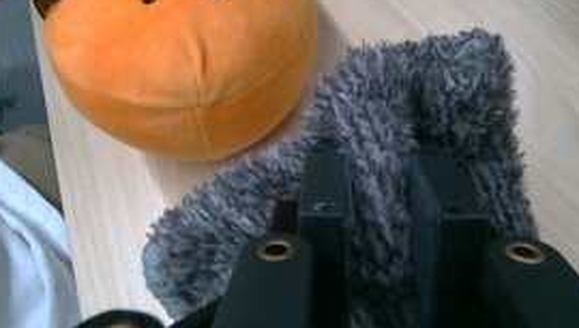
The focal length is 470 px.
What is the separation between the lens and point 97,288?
0.236m

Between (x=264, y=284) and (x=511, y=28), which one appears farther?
(x=511, y=28)

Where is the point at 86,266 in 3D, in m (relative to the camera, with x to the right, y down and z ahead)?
(-0.101, 0.051, 0.243)

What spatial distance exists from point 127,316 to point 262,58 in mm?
145

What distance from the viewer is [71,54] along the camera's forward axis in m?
0.190

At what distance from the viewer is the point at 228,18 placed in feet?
0.609

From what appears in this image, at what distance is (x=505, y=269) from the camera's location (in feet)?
0.214

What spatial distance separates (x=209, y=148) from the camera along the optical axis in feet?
0.694

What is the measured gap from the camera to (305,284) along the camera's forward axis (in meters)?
0.064

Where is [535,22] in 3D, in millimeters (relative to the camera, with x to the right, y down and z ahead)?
(144, -83, 257)

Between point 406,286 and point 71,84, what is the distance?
16.1 cm

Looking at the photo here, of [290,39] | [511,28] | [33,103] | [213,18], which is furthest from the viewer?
[33,103]

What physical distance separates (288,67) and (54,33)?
98mm

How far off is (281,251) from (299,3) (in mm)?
164

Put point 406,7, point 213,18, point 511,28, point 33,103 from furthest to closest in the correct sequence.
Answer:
point 33,103 → point 406,7 → point 511,28 → point 213,18

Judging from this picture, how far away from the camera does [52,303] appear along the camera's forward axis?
0.321 metres

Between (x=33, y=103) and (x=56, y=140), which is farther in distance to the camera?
(x=33, y=103)

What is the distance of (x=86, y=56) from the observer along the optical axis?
187 millimetres

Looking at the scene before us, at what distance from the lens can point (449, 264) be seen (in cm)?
7.5

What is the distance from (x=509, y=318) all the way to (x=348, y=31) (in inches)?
9.81

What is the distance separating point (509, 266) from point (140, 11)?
0.167m

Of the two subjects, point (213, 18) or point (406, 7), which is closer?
point (213, 18)

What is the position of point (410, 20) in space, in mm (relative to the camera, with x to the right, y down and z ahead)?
(75, -89, 280)
